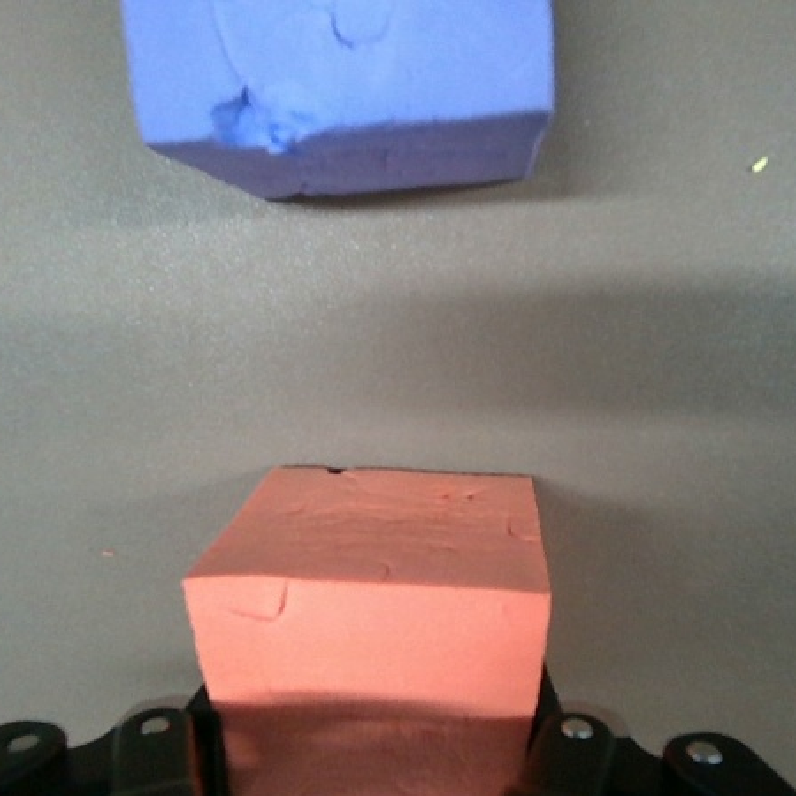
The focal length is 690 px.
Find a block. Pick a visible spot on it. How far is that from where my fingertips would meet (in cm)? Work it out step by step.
Where the fingertips would meet: at (388, 691), depth ≈ 16.4 cm
Block: at (287, 98), depth ≈ 9.9 cm
Forward = object depth - fingertip depth = 9.9 - 16.4 = -6.5 cm
Right of the fingertips ≈ -1.1 cm
Down from the fingertips ≈ -11.1 cm
Straight-line distance = sqrt(forward^2 + right^2 + down^2) = sqrt((-6.5)^2 + (-1.1)^2 + (-11.1)^2) = 12.9 cm
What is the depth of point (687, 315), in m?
0.156
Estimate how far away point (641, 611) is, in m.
0.171
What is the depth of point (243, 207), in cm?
15.9
